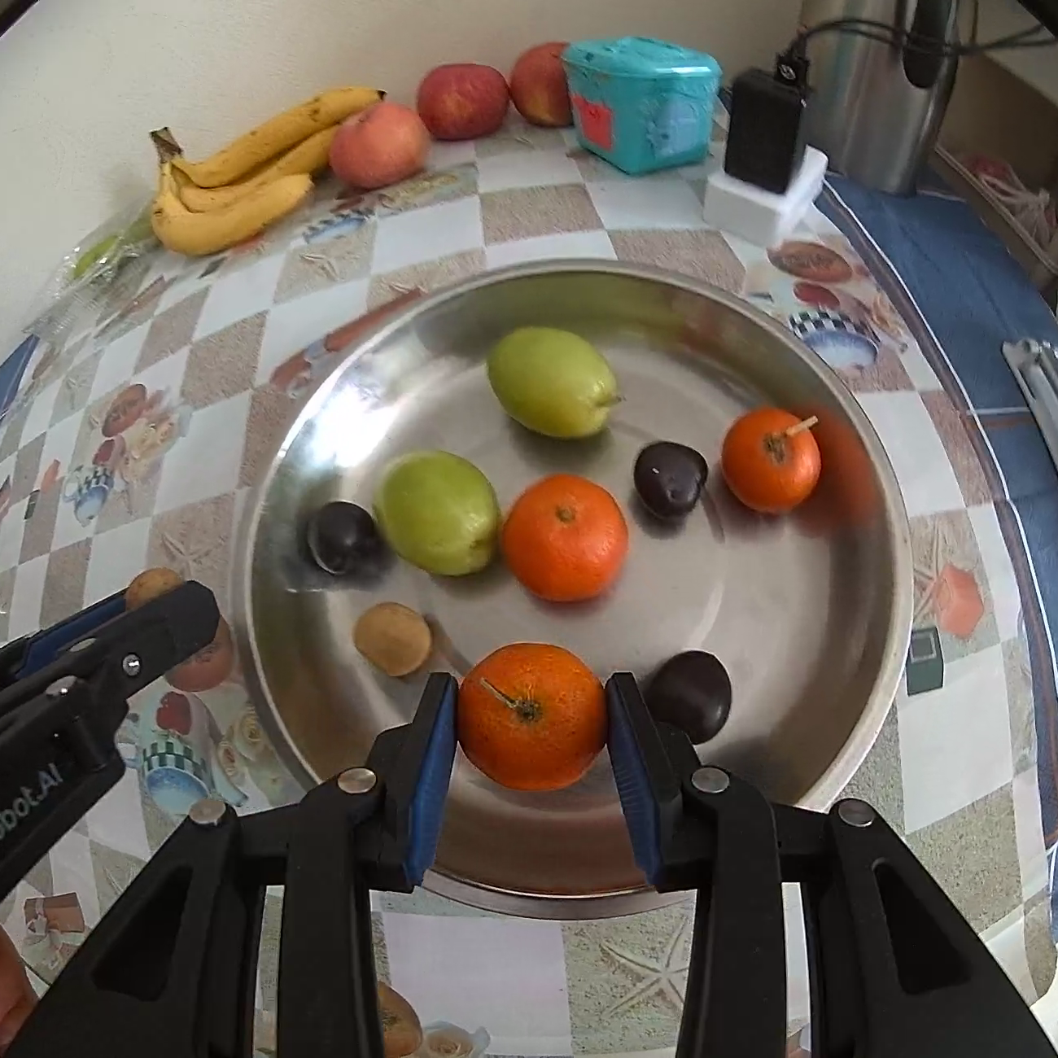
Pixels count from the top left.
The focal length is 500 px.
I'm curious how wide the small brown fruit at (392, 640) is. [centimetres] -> 2.7 cm
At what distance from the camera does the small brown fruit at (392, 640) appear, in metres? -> 0.158 m
